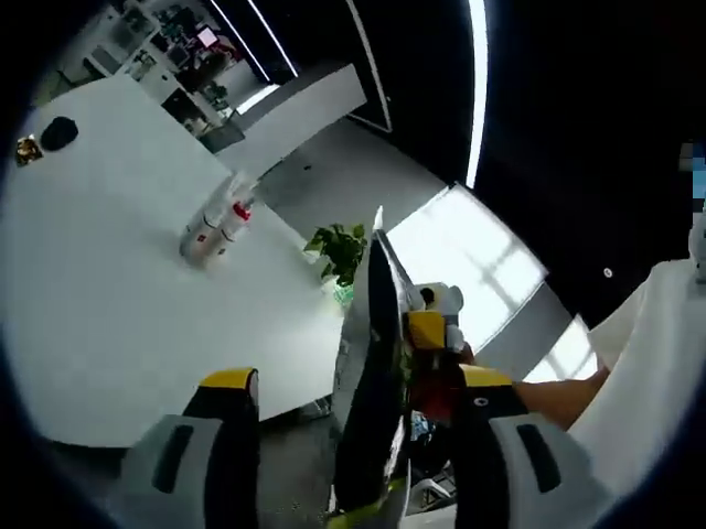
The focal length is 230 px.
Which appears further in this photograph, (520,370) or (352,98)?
(352,98)

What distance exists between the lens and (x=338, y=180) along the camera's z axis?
10.515 feet

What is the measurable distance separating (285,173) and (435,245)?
2.59 m

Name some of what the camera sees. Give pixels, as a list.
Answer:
- pouch (368,375)

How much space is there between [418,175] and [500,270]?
5.428 ft

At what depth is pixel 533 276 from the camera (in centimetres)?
218.6

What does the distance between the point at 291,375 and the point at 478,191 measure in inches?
123.04

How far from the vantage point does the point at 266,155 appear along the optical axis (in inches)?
103.91

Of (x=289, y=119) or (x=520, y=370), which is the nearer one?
(x=520, y=370)

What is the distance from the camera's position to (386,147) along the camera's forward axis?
325.0cm

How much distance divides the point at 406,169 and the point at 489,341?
2464 millimetres

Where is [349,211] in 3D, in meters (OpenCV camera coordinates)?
(-0.101, -0.714, 3.003)

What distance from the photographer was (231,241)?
14.99 inches

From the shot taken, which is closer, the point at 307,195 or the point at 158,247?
the point at 158,247

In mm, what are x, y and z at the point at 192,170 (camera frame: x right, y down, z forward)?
(-547, -317, 586)

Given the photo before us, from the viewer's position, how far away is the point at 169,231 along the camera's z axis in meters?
0.33

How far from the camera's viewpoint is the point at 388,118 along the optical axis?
2.95 meters

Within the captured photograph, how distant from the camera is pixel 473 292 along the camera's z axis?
7.696 feet
